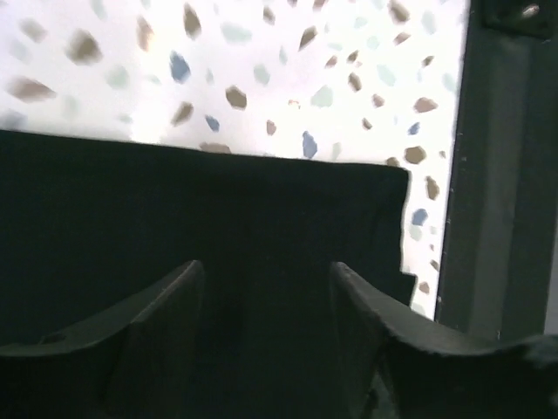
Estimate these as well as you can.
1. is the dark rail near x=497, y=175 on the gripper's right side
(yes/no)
yes
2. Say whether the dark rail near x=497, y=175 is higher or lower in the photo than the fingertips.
The dark rail near x=497, y=175 is higher in the photo.
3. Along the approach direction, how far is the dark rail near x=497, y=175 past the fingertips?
Around 0.131 meters to go.
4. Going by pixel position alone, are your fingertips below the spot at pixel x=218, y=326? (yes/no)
No.
